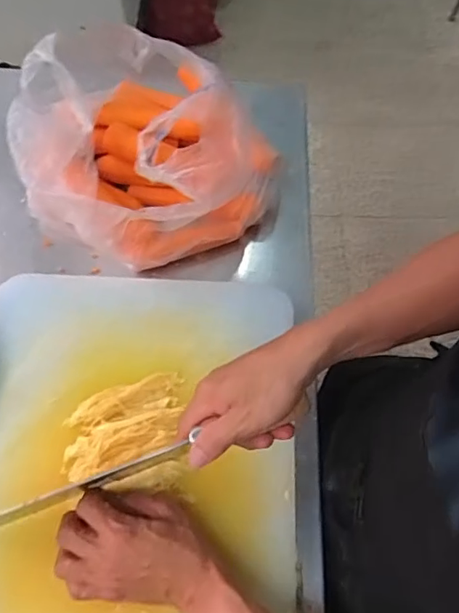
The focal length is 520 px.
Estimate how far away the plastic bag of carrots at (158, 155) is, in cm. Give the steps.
Opposite edges: (10, 151), (276, 153)
Actual size ≈ 32.3 cm
Size in pixels = √((276 − 10)² + (153 − 151)²) = 266 px
Depth = focal length × actual size ÷ size in pixels = 520 × 32.3 ÷ 266 = 63.1 cm
